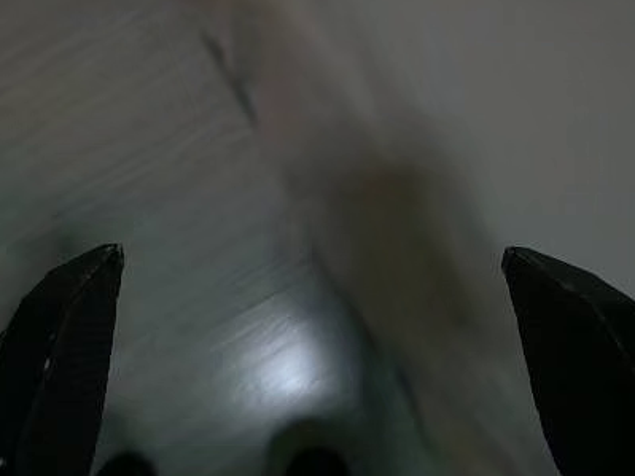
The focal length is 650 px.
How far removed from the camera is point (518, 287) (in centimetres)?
11.2

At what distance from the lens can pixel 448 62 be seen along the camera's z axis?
0.796ft

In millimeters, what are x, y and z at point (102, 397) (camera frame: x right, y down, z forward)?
(-33, 24, 98)

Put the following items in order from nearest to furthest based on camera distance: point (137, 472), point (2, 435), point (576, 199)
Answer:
point (2, 435) < point (576, 199) < point (137, 472)

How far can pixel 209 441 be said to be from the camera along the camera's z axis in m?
0.65

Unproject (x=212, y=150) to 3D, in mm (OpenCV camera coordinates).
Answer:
(-113, -94, 685)

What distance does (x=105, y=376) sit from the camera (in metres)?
0.10

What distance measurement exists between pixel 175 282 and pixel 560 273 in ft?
1.96

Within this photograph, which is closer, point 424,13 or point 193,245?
point 424,13

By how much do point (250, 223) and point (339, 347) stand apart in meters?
0.15

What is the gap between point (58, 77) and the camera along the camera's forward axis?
0.72m

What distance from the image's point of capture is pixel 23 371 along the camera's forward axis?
7.4 centimetres

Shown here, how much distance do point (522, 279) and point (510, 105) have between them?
14.5cm

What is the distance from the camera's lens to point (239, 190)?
67.5 centimetres

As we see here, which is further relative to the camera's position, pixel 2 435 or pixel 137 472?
pixel 137 472

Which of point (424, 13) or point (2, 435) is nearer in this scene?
point (2, 435)

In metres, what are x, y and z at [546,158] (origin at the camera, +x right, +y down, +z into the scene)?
(0.081, -0.029, 0.236)

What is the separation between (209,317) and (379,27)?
1.525 feet

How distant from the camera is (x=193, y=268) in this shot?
0.67 metres

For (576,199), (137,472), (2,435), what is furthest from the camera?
(137,472)

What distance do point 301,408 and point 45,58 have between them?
0.49m

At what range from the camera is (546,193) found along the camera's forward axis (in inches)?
9.21

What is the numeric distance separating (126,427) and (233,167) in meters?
0.28
